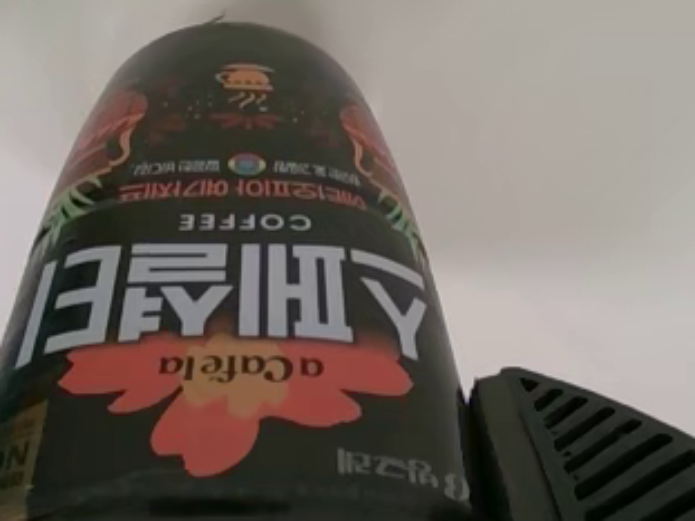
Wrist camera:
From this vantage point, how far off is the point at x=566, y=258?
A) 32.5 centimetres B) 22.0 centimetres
B
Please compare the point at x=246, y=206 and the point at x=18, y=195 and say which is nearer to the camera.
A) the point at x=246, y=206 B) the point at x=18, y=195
A
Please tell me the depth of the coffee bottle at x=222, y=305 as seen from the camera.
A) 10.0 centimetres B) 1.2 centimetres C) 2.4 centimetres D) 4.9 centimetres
A
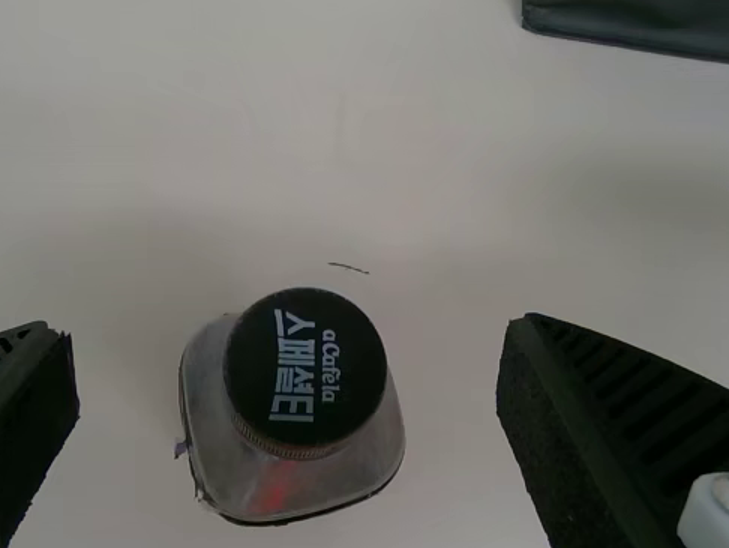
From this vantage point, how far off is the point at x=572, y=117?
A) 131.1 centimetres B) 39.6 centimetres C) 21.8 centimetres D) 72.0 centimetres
B
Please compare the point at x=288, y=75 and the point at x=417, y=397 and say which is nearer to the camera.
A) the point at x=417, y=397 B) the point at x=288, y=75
A
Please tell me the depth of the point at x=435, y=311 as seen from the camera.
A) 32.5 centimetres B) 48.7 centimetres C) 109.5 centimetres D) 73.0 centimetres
A
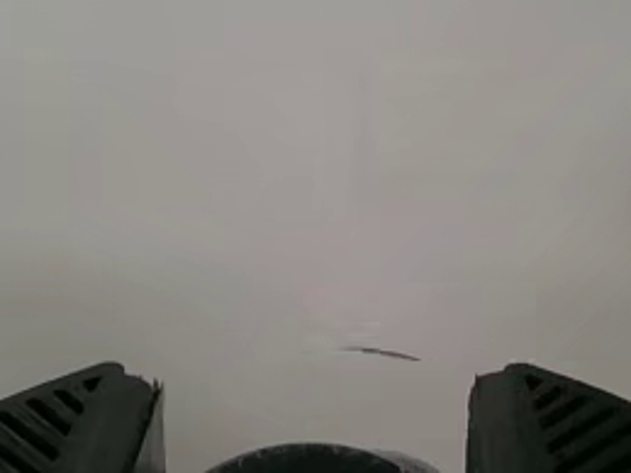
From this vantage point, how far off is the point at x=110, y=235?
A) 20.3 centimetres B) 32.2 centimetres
B
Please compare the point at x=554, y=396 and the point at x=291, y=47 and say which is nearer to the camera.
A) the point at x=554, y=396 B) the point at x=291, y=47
A
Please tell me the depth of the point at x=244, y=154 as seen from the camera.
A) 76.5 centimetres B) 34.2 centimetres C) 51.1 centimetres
B
